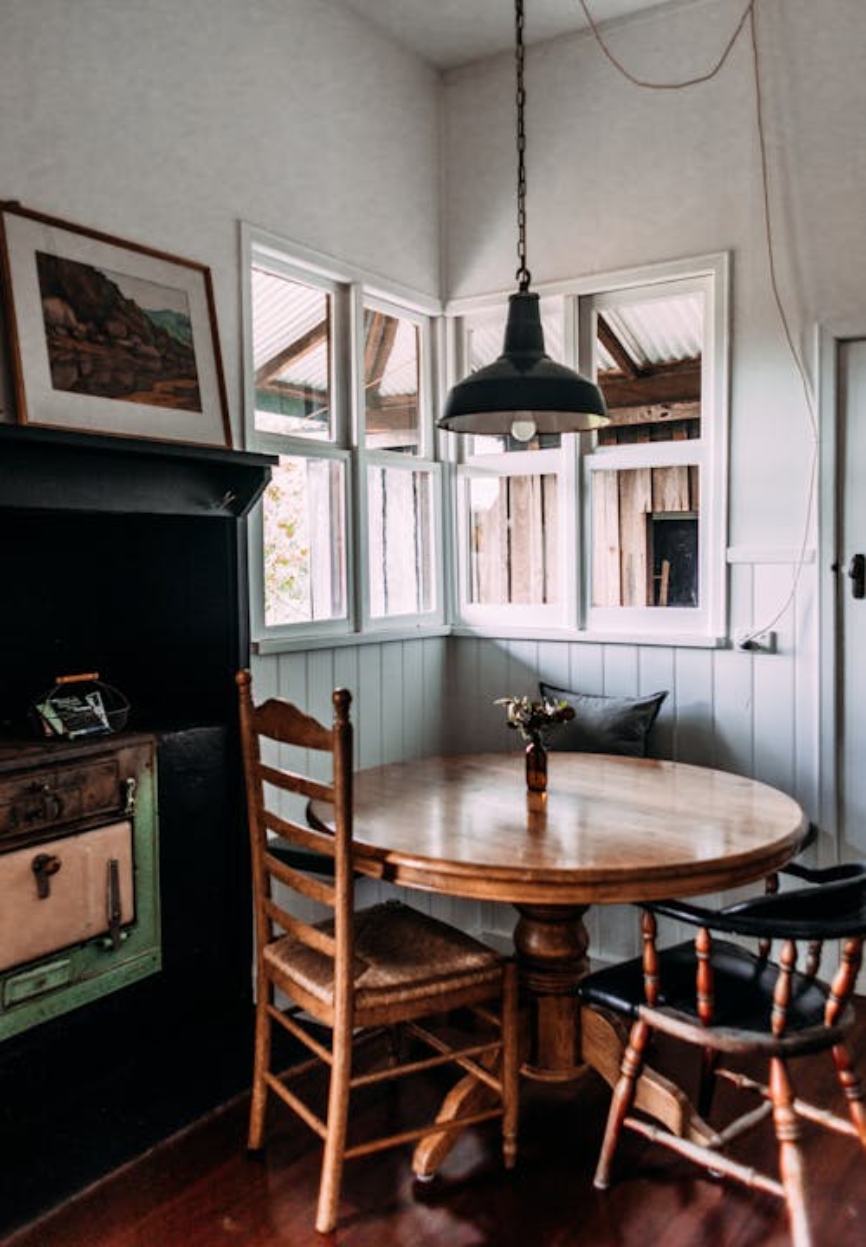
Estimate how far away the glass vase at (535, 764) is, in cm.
268.0
